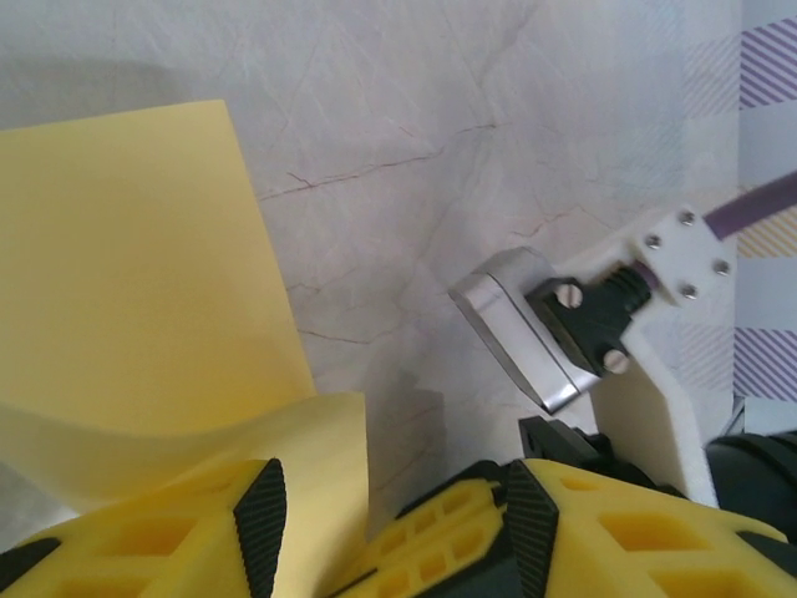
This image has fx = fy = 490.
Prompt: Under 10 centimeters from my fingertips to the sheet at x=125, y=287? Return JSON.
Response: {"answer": true}

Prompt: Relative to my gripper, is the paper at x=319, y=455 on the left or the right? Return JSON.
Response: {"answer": "left"}

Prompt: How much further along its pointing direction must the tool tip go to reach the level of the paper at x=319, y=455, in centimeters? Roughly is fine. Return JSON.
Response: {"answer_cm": 4}

